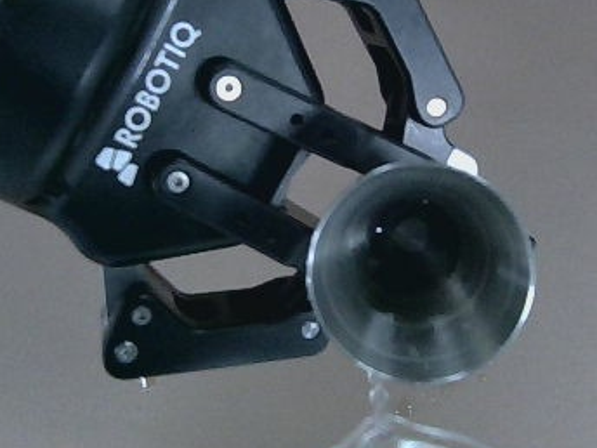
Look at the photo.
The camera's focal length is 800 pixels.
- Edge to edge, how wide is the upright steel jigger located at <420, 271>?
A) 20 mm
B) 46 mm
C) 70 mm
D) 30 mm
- B
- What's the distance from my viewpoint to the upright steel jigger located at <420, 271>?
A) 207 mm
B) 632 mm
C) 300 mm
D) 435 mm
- A
